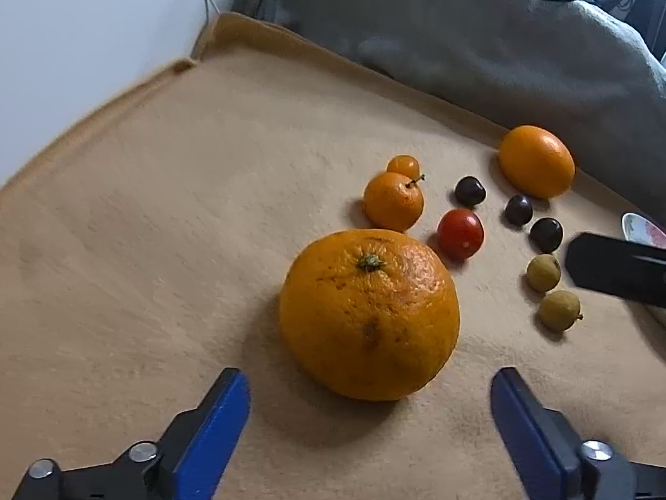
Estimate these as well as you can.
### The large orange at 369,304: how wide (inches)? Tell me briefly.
For the large orange at 369,304, the width is 2.7 in.

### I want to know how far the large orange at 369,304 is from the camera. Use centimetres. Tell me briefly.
Looking through the camera, the large orange at 369,304 is about 13.3 cm away.

